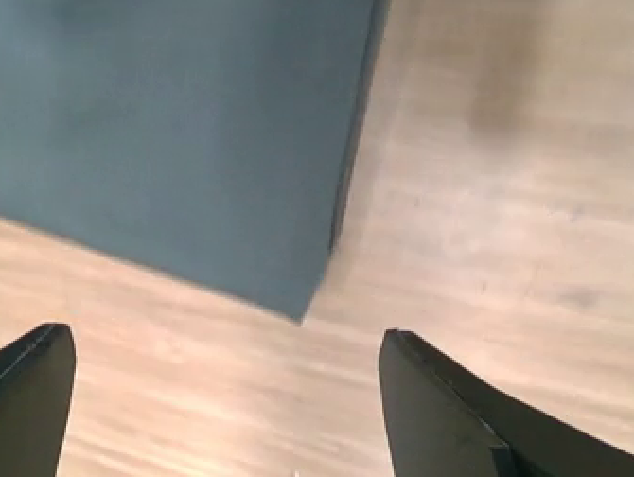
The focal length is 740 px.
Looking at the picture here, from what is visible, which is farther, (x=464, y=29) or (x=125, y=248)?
(x=125, y=248)

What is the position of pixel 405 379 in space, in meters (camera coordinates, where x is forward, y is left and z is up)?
(0.127, -0.015, -0.024)

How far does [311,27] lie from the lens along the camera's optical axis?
0.19 m

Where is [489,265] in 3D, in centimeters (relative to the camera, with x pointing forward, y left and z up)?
(21.1, -4.7, -0.8)

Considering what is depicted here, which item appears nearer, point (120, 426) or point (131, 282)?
point (131, 282)

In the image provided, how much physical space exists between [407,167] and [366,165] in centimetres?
1.2

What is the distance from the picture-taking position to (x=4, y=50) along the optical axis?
0.716 ft

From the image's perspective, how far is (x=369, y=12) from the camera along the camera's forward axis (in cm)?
18.2

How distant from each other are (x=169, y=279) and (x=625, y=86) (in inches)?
5.84

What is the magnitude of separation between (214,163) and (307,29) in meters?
0.05

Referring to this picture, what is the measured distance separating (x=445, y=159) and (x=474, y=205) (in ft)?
0.05

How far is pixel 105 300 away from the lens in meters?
0.26

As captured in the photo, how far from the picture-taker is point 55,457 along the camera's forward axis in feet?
0.42

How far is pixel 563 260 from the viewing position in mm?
204

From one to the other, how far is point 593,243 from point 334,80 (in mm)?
79

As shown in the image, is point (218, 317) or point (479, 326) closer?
point (479, 326)

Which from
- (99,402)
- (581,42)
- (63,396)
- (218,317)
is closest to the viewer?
(63,396)

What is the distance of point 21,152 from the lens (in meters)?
0.23

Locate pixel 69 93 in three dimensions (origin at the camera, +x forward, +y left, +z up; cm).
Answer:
(21.7, 7.5, 4.4)

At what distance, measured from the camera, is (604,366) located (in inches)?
8.45

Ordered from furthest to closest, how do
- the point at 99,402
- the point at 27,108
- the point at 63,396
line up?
the point at 99,402
the point at 27,108
the point at 63,396

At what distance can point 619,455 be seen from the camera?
8.6 centimetres

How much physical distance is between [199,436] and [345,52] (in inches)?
6.39
